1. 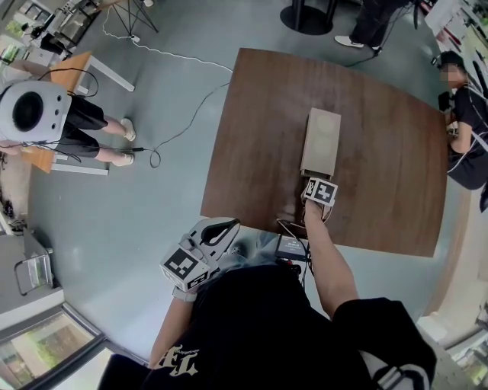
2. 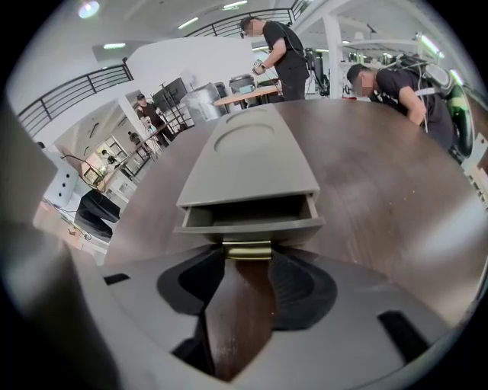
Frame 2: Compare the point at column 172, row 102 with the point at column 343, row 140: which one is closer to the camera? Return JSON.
{"result": "point at column 343, row 140"}
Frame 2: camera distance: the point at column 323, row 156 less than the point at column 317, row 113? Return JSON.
{"result": true}
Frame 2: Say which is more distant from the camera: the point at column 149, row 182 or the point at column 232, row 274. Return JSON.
{"result": "point at column 149, row 182"}
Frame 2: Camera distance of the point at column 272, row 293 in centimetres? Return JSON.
{"result_cm": 9.2}
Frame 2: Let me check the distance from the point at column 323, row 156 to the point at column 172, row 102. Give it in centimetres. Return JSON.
{"result_cm": 445.5}
